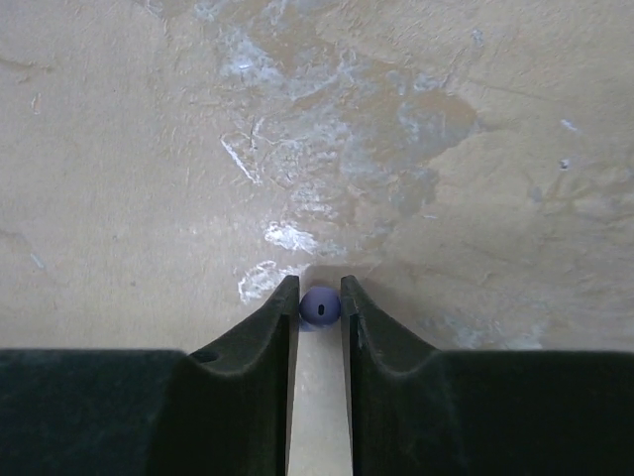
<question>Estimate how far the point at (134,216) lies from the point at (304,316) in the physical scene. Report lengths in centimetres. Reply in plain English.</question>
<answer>That's roughly 9.0 cm.</answer>
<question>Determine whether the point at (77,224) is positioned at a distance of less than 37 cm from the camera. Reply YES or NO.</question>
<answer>YES</answer>
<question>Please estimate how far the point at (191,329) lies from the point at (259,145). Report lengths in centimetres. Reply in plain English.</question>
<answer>roughly 8.6 cm</answer>
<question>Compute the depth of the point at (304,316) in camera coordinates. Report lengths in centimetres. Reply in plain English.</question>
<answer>About 14.9 cm from the camera.</answer>
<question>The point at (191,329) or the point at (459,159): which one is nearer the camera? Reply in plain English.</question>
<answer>Pretty sure it's the point at (459,159).</answer>
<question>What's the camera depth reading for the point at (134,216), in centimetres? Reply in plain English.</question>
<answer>The point at (134,216) sits about 17.2 cm away.</answer>
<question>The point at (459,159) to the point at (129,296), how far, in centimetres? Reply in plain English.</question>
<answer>Roughly 15.3 cm in a straight line.</answer>
